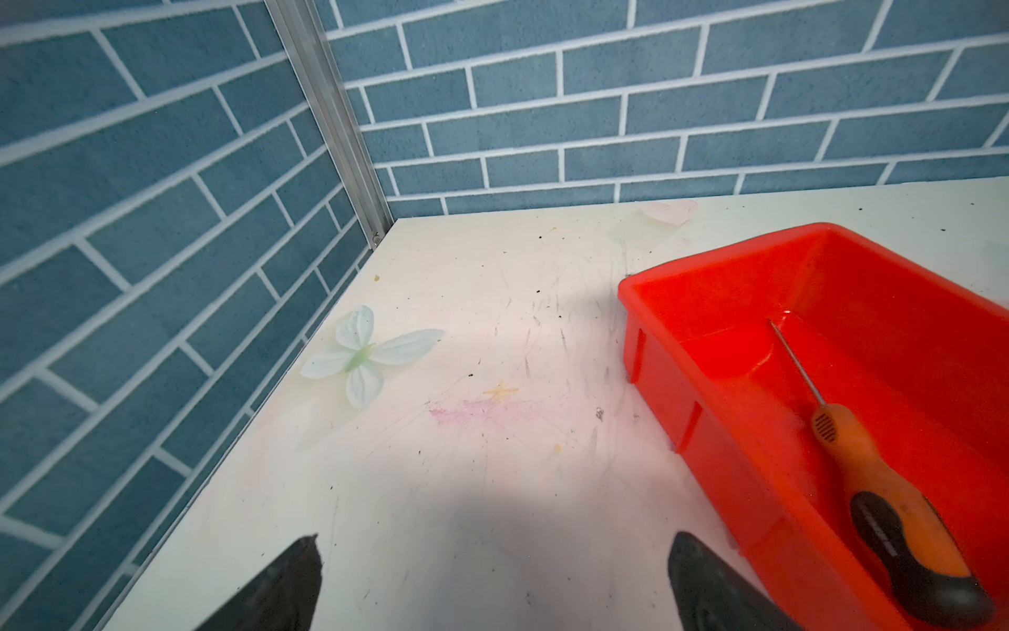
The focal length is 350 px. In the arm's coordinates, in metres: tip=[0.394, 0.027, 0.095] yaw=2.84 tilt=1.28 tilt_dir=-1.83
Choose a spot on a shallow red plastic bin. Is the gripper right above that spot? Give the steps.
Shallow red plastic bin: at (898, 343)
Where the gripper would land: (520, 618)
Gap right in the image ≈ 0.207 m
Gap up in the image ≈ 0.095 m
Image right, in the arm's axes = (cos(yaw), sin(yaw)) = (cos(2.84), sin(2.84)) = (-0.955, 0.297)
Image up, in the arm's axes = (-sin(yaw), cos(yaw)) = (-0.297, -0.955)
Move = gap right · image right + gap up · image up = 0.207 · (-0.955, 0.297) + 0.095 · (-0.297, -0.955) = (-0.226, -0.029) m
Goal = tip + move = (0.394, 0.027) + (-0.226, -0.029) = (0.168, -0.002) m
Length of the move = √((-0.226)² + (-0.029)²) = 0.228 m
Lined up (within 0.02 m)? 0.228 ≥ 0.02, so no
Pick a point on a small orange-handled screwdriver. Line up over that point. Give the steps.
Small orange-handled screwdriver: at (898, 522)
Where the gripper would land: (520, 618)
Gap right in the image ≈ 0.151 m
Gap up in the image ≈ 0.018 m
Image right, in the arm's axes = (cos(yaw), sin(yaw)) = (cos(2.84), sin(2.84)) = (-0.955, 0.297)
Image up, in the arm's axes = (-sin(yaw), cos(yaw)) = (-0.297, -0.955)
Move = gap right · image right + gap up · image up = 0.151 · (-0.955, 0.297) + 0.018 · (-0.297, -0.955) = (-0.150, 0.028) m
Goal = tip + move = (0.394, 0.027) + (-0.150, 0.028) = (0.244, 0.055) m
Length of the move = √((-0.150)² + 0.028²) = 0.153 m
Already lined up (within 0.02 m)? 0.153 ≥ 0.02, so no
